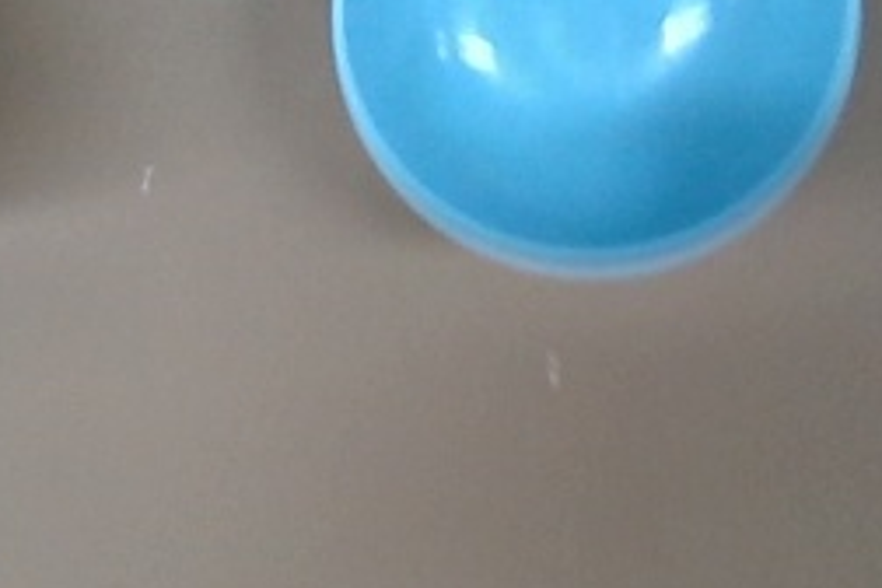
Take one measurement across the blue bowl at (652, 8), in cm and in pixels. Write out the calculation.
True size ≈ 13.6 cm
Edge pixels: (334, 8), (859, 8)
Apparent size = 859 − 334 = 525 px
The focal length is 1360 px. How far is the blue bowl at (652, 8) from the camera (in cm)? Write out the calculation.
Distance = focal length × true size ÷ apparent size = 1360 × 13.6 ÷ 525 = 35.2 cm
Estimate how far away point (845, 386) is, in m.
0.431
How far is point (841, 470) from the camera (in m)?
0.438
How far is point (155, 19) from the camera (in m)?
0.399
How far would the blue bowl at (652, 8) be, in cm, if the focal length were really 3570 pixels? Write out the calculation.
Distance = focal length × true size ÷ apparent size = 3570 × 13.6 ÷ 525 = 92.5 cm
